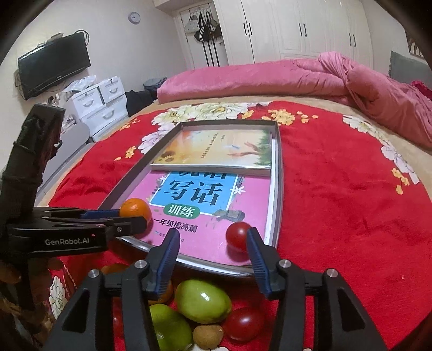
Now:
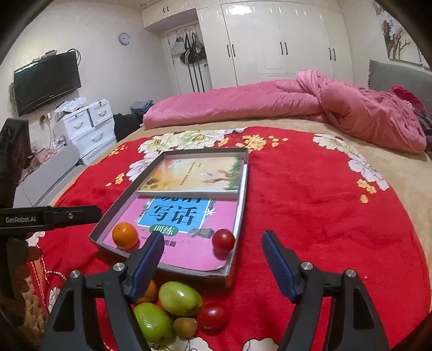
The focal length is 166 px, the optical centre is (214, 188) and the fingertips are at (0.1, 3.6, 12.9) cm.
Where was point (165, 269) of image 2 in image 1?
[185, 264]
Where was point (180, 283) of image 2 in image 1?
[204, 282]
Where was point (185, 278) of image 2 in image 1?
[210, 275]
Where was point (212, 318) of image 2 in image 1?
[244, 329]
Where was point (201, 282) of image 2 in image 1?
[230, 280]
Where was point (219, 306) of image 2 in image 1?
[254, 311]
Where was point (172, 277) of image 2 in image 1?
[194, 274]
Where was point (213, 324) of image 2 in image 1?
[244, 335]
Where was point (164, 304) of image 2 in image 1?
[183, 309]
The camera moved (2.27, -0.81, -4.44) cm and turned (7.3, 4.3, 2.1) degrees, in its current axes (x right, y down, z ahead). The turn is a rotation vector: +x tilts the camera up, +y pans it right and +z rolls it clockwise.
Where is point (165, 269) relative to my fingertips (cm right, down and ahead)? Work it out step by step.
Same point in image 1: (185, 264)
Lens distortion: too large to triangulate
Depth by eye ~ 15.6 cm
Right of the camera ~ -5.2 cm
Down from the camera ~ 8.6 cm
From the fingertips = (right, down, depth) - fingertips = (-5.2, 8.6, 15.6) - (0.1, 3.6, 12.9) = (-5.3, 5.0, 2.7) cm
Between the fingers? no
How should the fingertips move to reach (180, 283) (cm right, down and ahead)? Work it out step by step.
Same point in image 1: (204, 282)
Lens distortion: too large to triangulate
Depth by eye ~ 15.5 cm
Right of the camera ~ -3.6 cm
Down from the camera ~ 10.2 cm
From the fingertips = (right, down, depth) - fingertips = (-3.6, 10.2, 15.5) - (0.1, 3.6, 12.9) = (-3.7, 6.6, 2.6) cm
Between the fingers? no
